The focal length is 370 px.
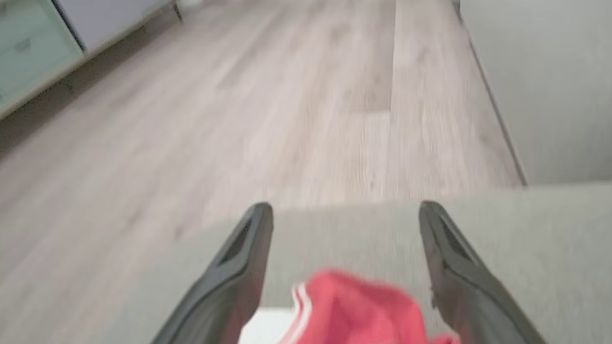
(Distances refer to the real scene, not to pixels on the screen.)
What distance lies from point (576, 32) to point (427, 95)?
631 mm

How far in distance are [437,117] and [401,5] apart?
1069mm

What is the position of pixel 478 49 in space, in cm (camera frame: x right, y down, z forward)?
(46.4, -33.1, 95.4)

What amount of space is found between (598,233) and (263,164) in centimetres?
89.4

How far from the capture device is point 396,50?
56.99 inches

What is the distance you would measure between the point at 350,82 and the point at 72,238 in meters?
0.97

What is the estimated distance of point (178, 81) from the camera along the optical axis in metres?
1.74

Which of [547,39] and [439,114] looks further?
[439,114]

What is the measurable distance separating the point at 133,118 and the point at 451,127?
47.70 inches

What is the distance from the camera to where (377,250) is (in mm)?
260

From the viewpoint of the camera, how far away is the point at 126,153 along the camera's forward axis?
1308 mm

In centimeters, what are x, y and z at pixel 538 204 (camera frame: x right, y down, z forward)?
(17.0, 2.4, 25.3)

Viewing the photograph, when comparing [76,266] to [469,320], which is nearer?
[469,320]

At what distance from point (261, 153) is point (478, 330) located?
1042mm

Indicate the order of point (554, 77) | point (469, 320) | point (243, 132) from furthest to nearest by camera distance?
point (243, 132), point (554, 77), point (469, 320)

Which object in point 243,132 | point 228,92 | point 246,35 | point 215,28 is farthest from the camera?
point 215,28

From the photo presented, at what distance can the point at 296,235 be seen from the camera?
0.30 metres

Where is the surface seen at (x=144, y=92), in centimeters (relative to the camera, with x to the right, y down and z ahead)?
(-72.0, -35.4, 173.6)

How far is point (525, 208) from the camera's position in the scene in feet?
0.83

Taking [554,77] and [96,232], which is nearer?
[554,77]

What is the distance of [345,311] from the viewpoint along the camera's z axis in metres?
0.15

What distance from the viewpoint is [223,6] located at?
2705 mm

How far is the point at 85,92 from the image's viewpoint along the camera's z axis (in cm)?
194.8
